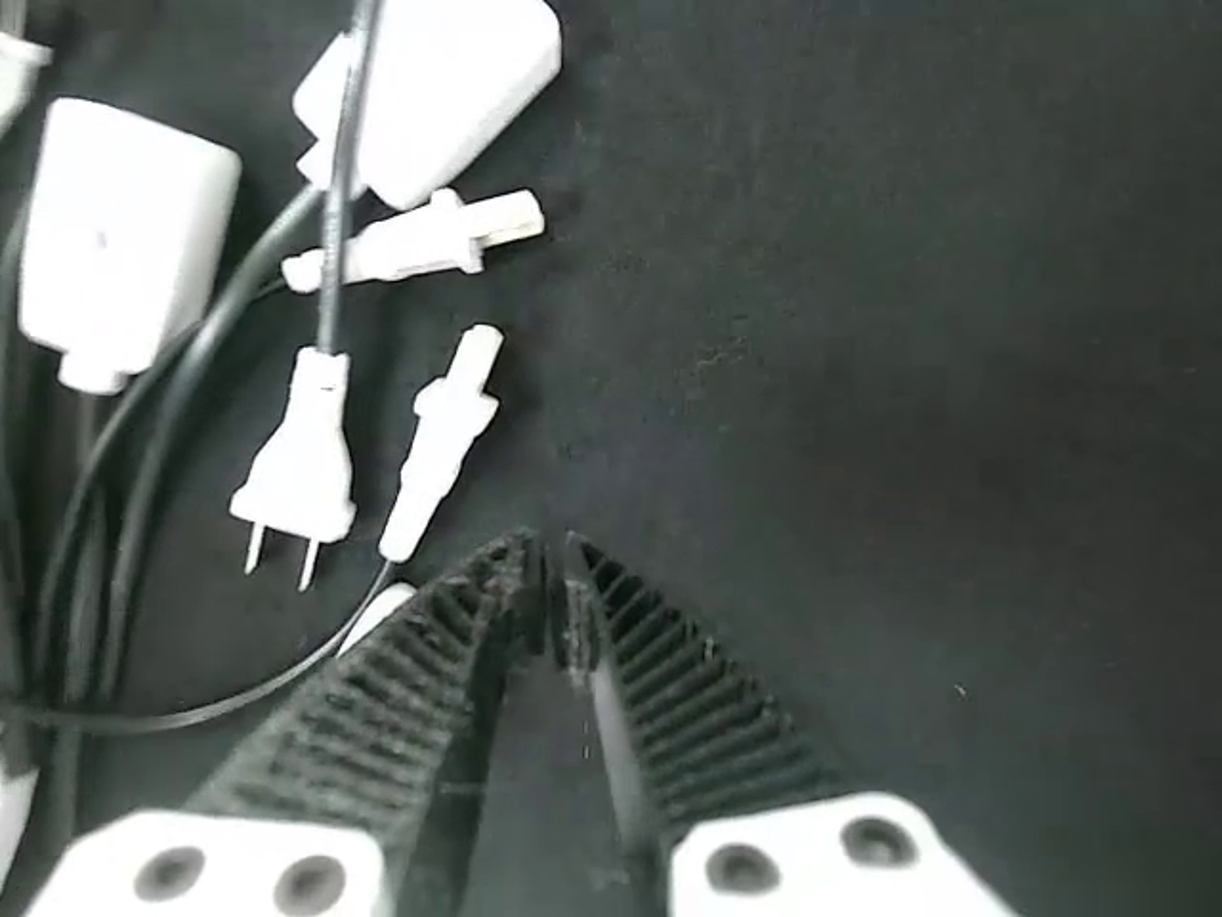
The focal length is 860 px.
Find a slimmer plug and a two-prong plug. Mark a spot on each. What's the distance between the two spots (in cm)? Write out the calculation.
Slimmer plug: pixel (442, 430), depth ≈ 17.8 cm
Two-prong plug: pixel (296, 469), depth ≈ 17.9 cm
Offset across the image ≈ 3.1 cm
Depth offset = 17.9 − 17.8 = 0.1 cm
Straight-line distance = √(offset across the image² + depth offset²) = √(3.1² + 0.1²) = 3.1 cm
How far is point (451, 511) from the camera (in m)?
0.195
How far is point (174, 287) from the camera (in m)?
0.171
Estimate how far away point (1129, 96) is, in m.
0.185
